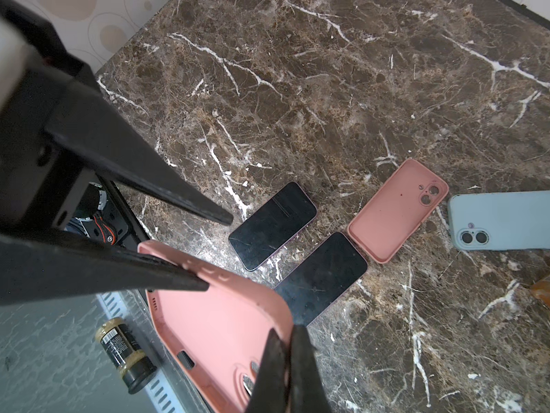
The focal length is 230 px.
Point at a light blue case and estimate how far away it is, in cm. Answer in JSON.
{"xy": [521, 220], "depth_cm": 31.8}
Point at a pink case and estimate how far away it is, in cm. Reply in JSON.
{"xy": [389, 219], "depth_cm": 35.3}
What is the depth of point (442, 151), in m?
0.361
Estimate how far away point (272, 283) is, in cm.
36.9
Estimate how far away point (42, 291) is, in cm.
7.7
